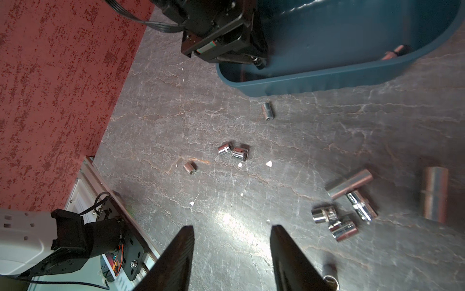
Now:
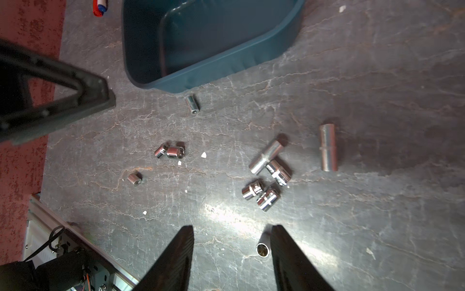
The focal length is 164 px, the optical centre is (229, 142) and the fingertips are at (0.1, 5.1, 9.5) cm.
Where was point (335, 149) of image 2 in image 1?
[446, 197]
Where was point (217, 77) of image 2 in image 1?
[302, 91]
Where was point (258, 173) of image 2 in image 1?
[335, 198]
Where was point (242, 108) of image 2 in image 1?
[324, 127]
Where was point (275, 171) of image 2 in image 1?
[358, 202]
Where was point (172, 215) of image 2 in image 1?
[220, 214]
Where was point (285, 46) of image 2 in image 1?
[396, 75]
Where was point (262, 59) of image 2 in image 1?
[360, 83]
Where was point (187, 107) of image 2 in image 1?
[261, 113]
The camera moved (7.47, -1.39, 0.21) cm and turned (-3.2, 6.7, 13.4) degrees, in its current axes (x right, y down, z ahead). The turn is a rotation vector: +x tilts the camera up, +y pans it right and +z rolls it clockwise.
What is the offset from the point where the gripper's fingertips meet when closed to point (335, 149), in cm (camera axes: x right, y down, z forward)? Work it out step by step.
Match in image 1: (446, 197)
Lens distortion: small
Without the rotation = (446, 197) rotated by (3.2, -6.7, -13.4) degrees = (403, 138)
Shift in x = 403 - 335 = 68 px
Pixels from centre = 403 - 229 = 174 px
Depth = (focal length * move right - pixels from centre * move ahead) / shift = (164 * 7.47 - 174 * 0.21) / 68 = (1225.08 - 36.54) / 68 = 1188.54 / 68 = 17.5 cm
Right of the camera = (x - centre x) * depth / focal length = (335 - 229) * 17.5 / 164 = 11.3 cm
Down from the camera = (y - centre y) * depth / focal length = (149 - 142) * 17.5 / 164 = 0.7 cm
Offset = (right, down, depth) - fingertips = (11.3, 0.7, 17.5) - (0.1, 5.1, 9.5) = (11.2, -4.4, 8.0) cm
Would the fingertips close on that exact spot? no
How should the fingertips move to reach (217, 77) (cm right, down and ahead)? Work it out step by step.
Match in image 1: (302, 91)
Lens distortion: small
Without the rotation = (302, 91) rotated by (3.2, -6.7, -13.4) degrees = (267, 70)
Shift in x = 267 - 217 = 50 px
Pixels from centre = 267 - 229 = 38 px
Depth = (focal length * move right - pixels from centre * move ahead) / shift = (164 * 7.47 - 38 * 0.21) / 50 = (1225.08 - 7.98) / 50 = 1217.1 / 50 = 24.3 cm
Right of the camera: about -1.8 cm
Down from the camera: about -9.0 cm
Offset = (right, down, depth) - fingertips = (-1.8, -9.0, 24.3) - (0.1, 5.1, 9.5) = (-1.9, -14.1, 14.8) cm
Would the fingertips close on that exact spot? no
